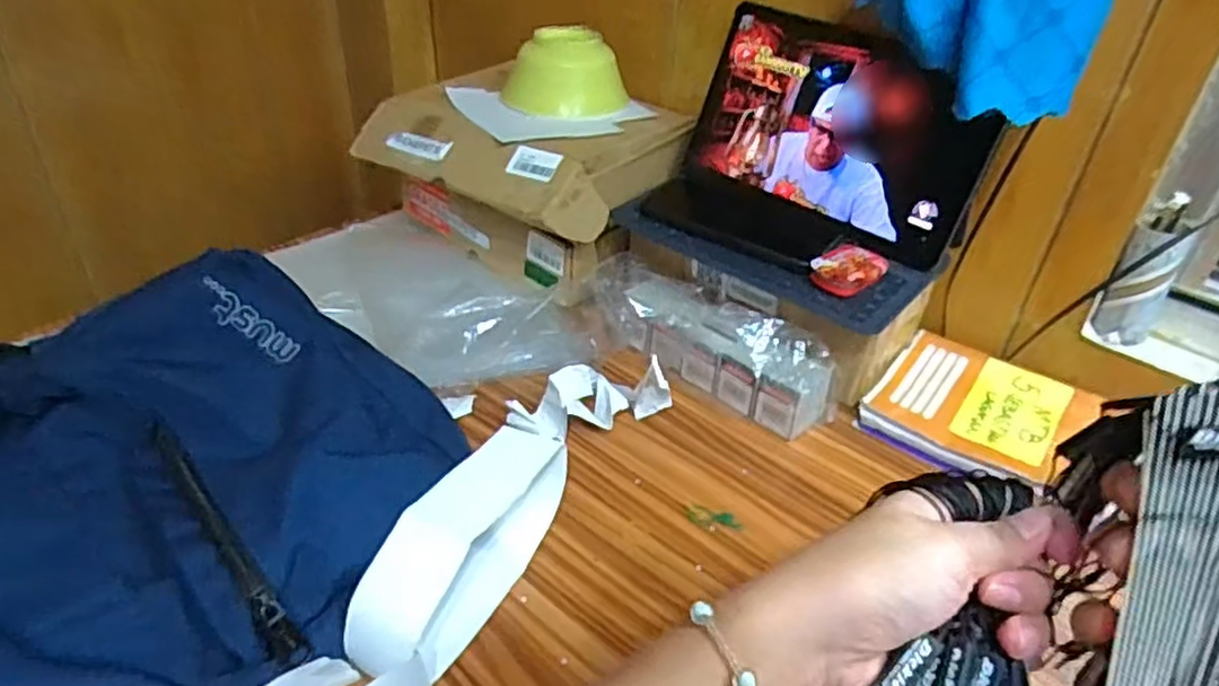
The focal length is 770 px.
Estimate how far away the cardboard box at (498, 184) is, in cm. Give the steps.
Opposite edges: (386, 99), (625, 247)
Real span ~ 29.8 cm
Apparent span = sqrt((625 - 386)**2 + (247 - 99)**2) = 281 px
Distance from the camera = focal length * real span / apparent span = 770 * 29.8 / 281 = 81.7 cm
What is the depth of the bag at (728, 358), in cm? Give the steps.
Opposite edges: (593, 274), (830, 406)
Real span ~ 23.9 cm
Apparent span = sqrt((830 - 593)**2 + (406 - 274)**2) = 271 px
Distance from the camera = focal length * real span / apparent span = 770 * 23.9 / 271 = 67.9 cm
